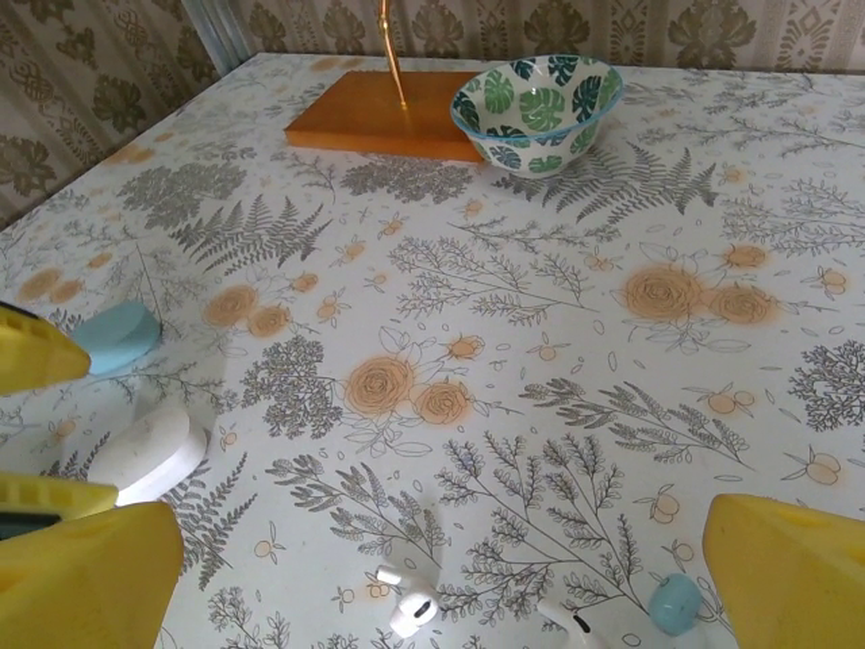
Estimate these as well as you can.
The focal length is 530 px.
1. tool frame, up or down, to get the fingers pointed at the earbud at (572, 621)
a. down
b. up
a
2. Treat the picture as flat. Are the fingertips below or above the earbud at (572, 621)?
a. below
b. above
b
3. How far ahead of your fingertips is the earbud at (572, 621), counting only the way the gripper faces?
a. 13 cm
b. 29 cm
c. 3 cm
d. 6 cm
d
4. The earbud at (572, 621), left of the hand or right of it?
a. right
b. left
a
